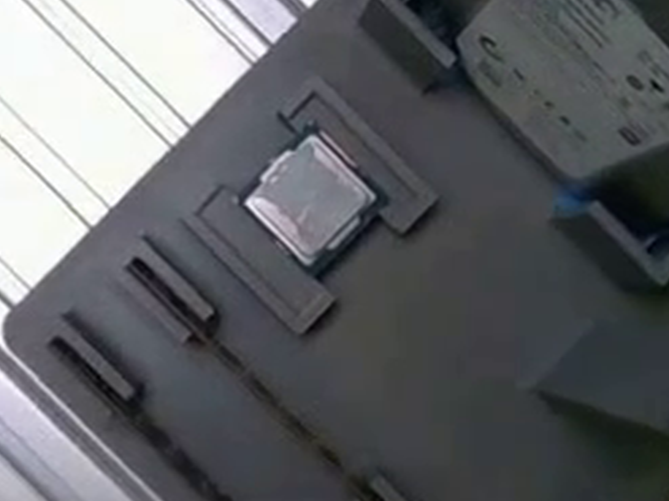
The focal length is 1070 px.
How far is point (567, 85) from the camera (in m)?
0.293
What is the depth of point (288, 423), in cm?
36.3
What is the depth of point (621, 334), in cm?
34.1
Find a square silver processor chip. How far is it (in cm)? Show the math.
Position in the image: (310, 199)
Edge pixels: (274, 161), (348, 236)
Size in the image = sqrt((348 - 274)^2 + (236 - 161)^2) = 105 px
True size: about 3.4 cm
Depth = focal length * true size / size in the image = 1070 * 3.4 / 105 = 34.6 cm
